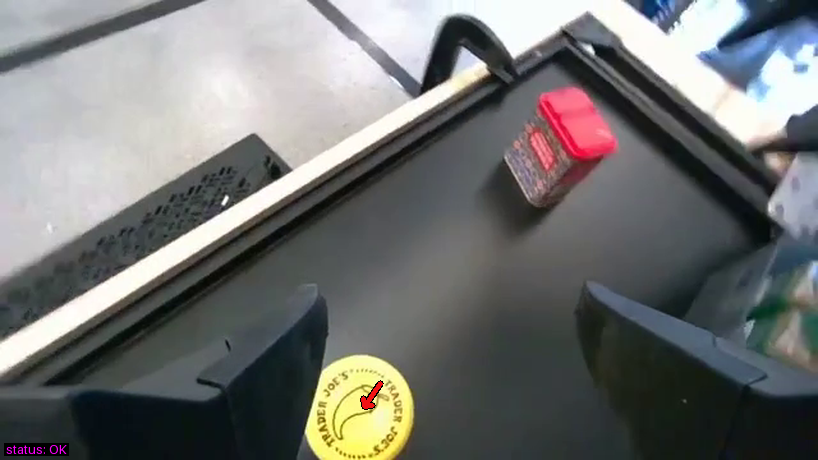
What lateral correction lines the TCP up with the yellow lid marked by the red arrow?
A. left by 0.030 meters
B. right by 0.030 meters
A
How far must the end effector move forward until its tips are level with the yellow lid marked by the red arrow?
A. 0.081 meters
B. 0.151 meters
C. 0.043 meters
C
